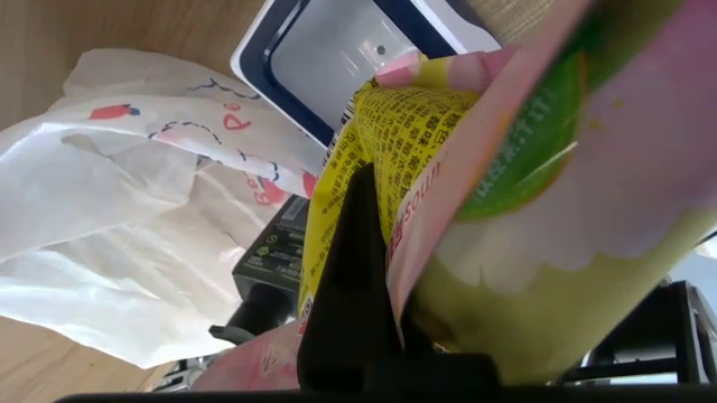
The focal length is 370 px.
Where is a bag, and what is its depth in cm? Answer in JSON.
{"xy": [152, 172], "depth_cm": 33.0}
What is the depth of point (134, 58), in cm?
27.2
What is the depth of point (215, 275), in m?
0.379
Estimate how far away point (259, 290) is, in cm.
23.8
